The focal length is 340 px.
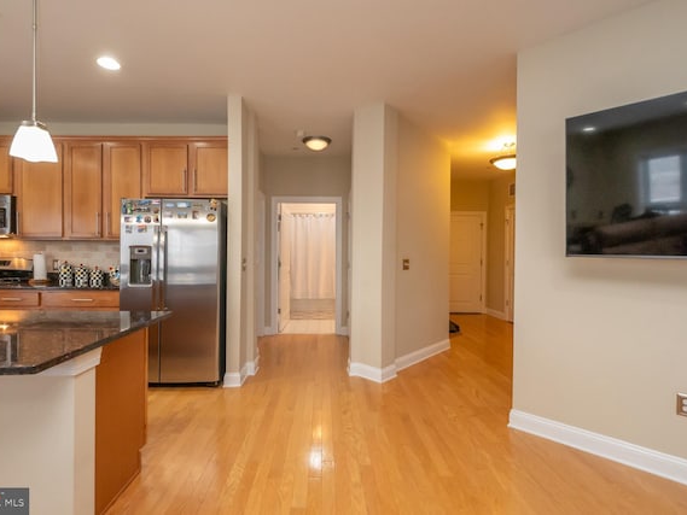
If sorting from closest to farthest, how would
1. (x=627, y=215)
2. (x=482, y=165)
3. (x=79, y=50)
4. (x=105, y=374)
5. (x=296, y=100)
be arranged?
(x=105, y=374) → (x=627, y=215) → (x=79, y=50) → (x=296, y=100) → (x=482, y=165)

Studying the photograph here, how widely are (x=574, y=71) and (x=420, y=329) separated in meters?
2.74

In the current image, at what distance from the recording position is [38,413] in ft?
3.89

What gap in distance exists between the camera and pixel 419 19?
213cm

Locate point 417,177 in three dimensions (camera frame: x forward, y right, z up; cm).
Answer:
(388, 82, 89)

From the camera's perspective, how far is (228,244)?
3187 mm

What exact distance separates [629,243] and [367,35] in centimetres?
202

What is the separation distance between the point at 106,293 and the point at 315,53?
2797mm

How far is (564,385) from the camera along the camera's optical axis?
7.51 feet

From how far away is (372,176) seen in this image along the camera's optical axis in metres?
3.38

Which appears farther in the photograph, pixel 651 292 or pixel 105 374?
pixel 651 292

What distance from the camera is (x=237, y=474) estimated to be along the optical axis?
1.86m

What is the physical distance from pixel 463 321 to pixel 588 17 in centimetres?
498

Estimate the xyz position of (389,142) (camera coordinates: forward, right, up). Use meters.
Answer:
(3.36, 0.44, 1.12)

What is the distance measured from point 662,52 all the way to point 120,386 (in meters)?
3.39

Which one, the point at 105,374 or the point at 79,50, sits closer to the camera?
the point at 105,374

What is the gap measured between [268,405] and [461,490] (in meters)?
1.52

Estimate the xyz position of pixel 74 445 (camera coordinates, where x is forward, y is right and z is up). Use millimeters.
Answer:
(1184, -956, -667)

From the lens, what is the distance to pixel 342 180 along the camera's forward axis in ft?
16.9

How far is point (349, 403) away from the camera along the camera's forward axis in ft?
9.17

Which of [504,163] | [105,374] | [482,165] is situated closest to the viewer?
[105,374]

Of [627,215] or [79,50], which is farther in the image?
[79,50]

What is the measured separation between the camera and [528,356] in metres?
2.44
